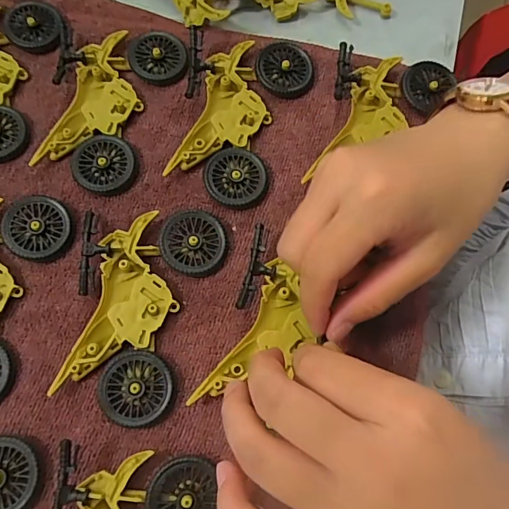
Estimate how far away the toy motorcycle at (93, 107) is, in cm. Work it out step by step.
Opposite edges: (117, 31), (58, 160)
Physical span ≈ 8.9 cm
Span in the image = √((117 - 58)² + (160 - 31)²) = 142 px
Focal length ≈ 440 px
Depth = focal length · physical span / span in the image = 440 · 8.9 / 142 = 27.6 cm
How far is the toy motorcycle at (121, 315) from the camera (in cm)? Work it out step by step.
Opposite edges: (157, 211), (48, 397)
Physical span ≈ 11.7 cm
Span in the image = √((157 - 48)² + (397 - 211)²) = 216 px
Depth = focal length · physical span / span in the image = 440 · 11.7 / 216 = 23.8 cm
